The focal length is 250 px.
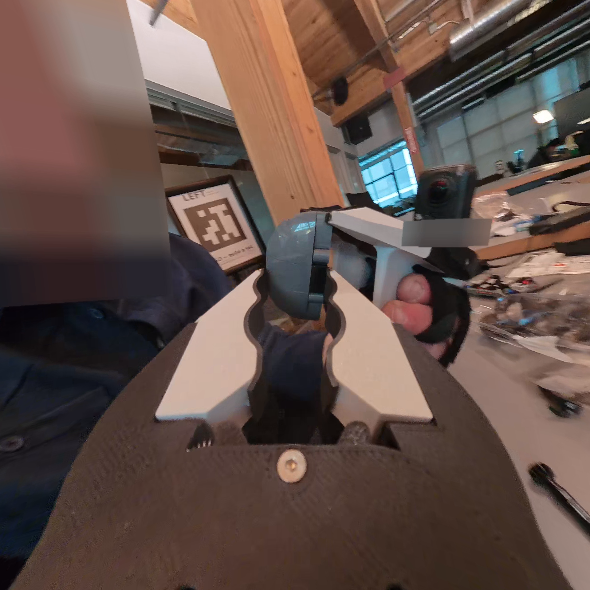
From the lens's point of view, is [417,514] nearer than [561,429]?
Yes

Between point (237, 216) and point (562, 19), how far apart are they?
20.185 ft

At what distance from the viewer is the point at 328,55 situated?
3710 millimetres

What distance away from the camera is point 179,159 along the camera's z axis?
275.4 centimetres

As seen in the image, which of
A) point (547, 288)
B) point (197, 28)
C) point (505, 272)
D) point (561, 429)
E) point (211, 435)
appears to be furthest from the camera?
point (197, 28)

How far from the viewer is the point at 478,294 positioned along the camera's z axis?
0.444 metres

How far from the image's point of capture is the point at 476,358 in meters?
0.301

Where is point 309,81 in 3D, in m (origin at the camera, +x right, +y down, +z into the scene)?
(0.239, -3.574, 4.140)

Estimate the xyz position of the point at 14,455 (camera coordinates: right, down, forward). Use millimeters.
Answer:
(-198, 113, 175)

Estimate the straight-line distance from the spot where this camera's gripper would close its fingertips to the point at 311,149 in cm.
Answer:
64.5

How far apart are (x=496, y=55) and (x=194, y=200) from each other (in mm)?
5976

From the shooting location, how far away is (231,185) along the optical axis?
2.745ft

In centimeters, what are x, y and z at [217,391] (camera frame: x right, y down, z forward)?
(-2.1, 2.6, 6.8)

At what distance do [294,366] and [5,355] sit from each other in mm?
283

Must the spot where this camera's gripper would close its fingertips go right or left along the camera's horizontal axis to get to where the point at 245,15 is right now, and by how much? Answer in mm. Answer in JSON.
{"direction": "left", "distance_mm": 120}

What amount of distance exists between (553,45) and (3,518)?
7.343 m

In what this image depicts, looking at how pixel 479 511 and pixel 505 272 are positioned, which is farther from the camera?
pixel 505 272

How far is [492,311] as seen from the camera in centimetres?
33.0

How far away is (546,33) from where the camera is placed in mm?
3773

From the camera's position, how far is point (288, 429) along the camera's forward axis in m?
0.328

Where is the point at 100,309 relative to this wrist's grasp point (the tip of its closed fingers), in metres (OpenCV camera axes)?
(-0.199, 0.030, 0.100)

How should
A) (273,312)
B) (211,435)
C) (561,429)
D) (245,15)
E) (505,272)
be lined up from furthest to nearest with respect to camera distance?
(273,312) → (245,15) → (505,272) → (561,429) → (211,435)

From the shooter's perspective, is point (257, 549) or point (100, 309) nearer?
point (257, 549)

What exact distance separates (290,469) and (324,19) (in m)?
4.627

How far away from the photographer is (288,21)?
2986mm

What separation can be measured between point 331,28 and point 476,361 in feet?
15.209

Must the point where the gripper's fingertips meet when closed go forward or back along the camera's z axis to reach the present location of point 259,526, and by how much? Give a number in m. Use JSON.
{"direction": "back", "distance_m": 0.111}
